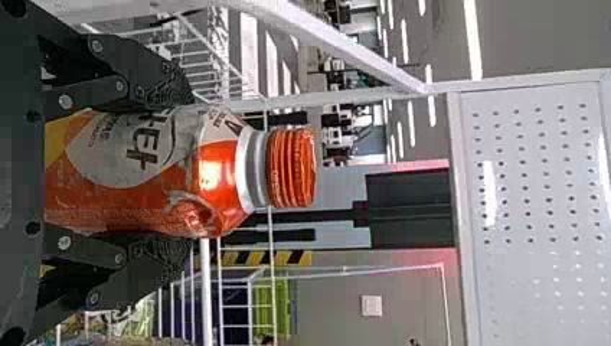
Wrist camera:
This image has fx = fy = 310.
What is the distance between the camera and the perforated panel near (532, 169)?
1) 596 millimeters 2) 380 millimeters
2)
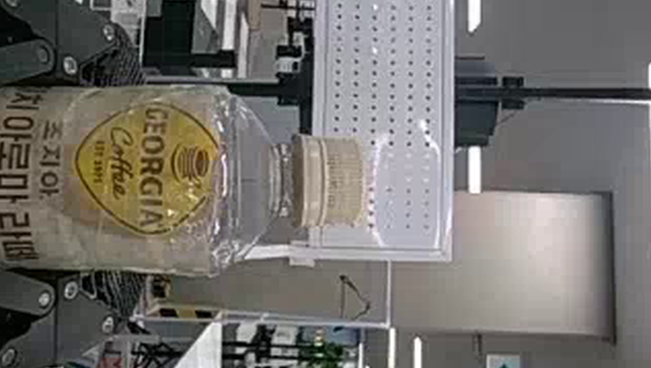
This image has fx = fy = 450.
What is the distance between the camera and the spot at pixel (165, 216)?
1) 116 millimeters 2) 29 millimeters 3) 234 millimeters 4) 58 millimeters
1)
